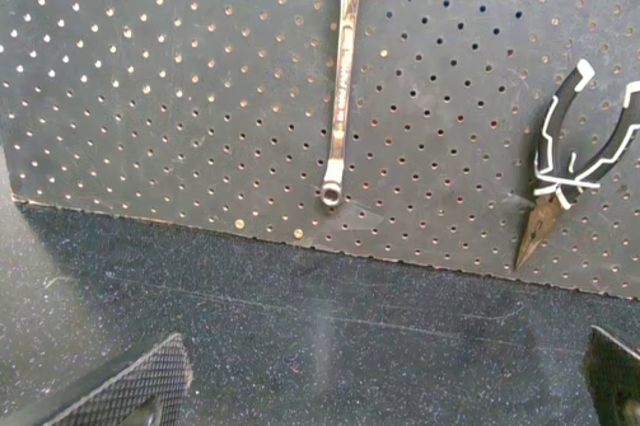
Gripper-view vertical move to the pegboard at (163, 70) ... up
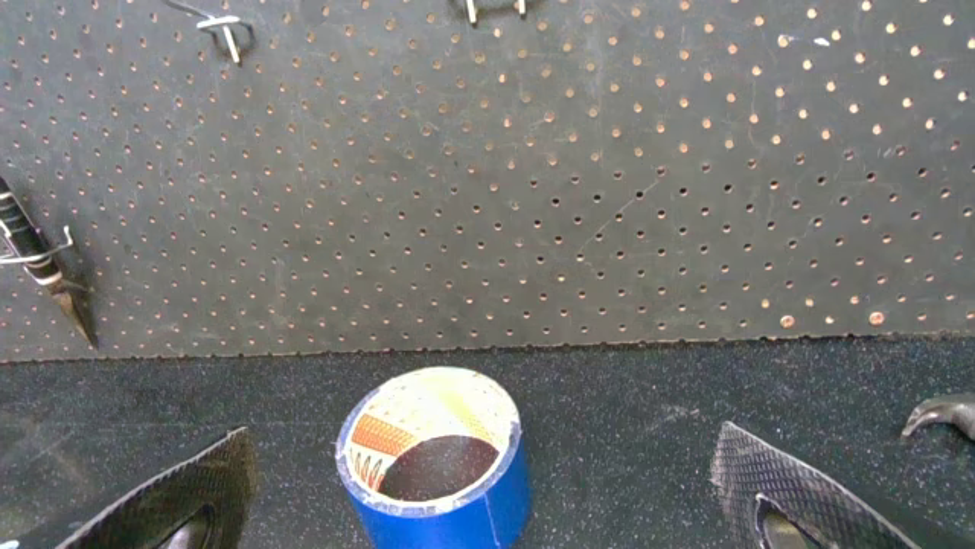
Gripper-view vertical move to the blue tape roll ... down
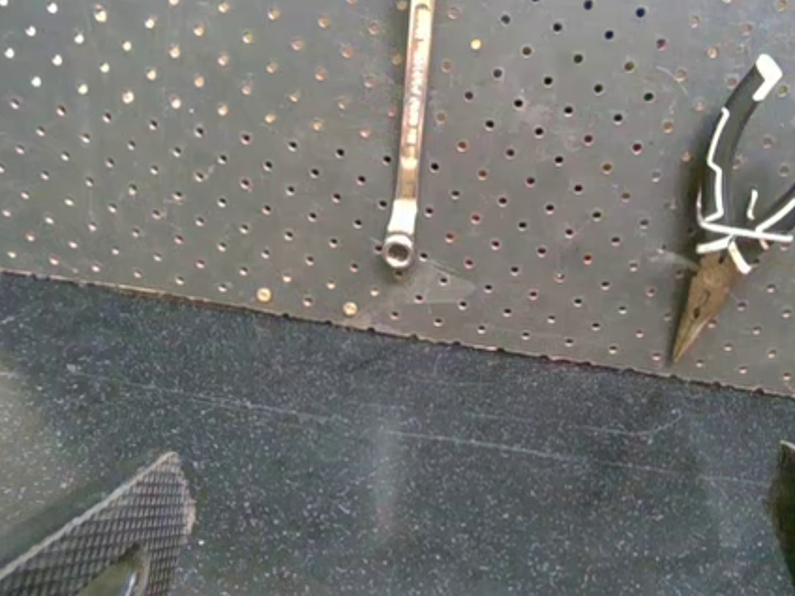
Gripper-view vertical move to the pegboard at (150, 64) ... up
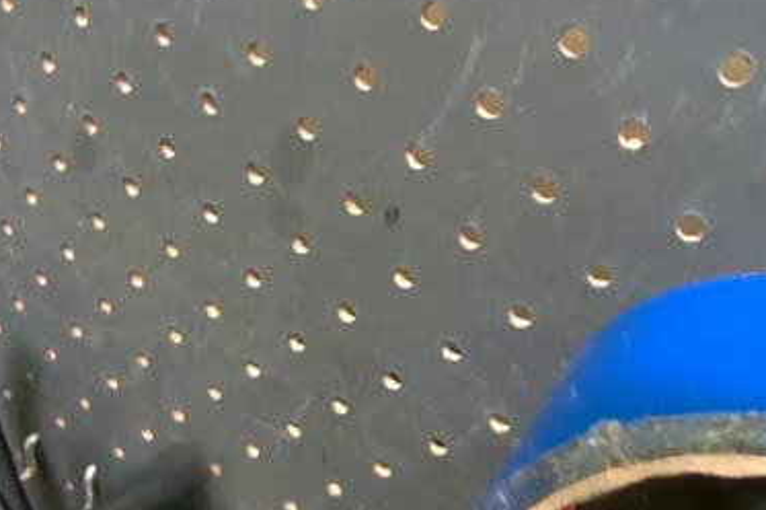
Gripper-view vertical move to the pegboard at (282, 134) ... up
